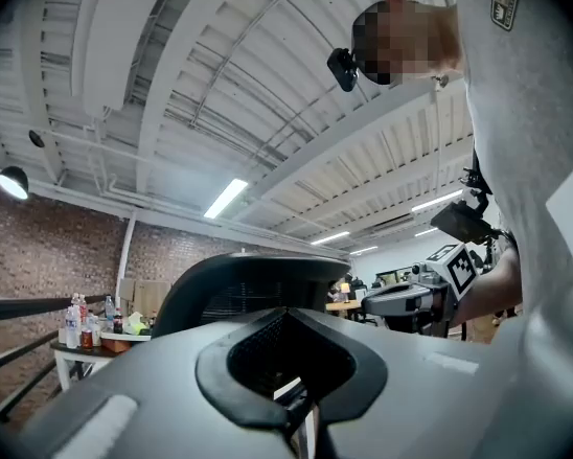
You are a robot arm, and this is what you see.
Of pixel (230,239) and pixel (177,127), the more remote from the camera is pixel (230,239).
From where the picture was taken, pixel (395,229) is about 397 centimeters away.
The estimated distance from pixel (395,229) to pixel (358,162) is 264 centimeters.
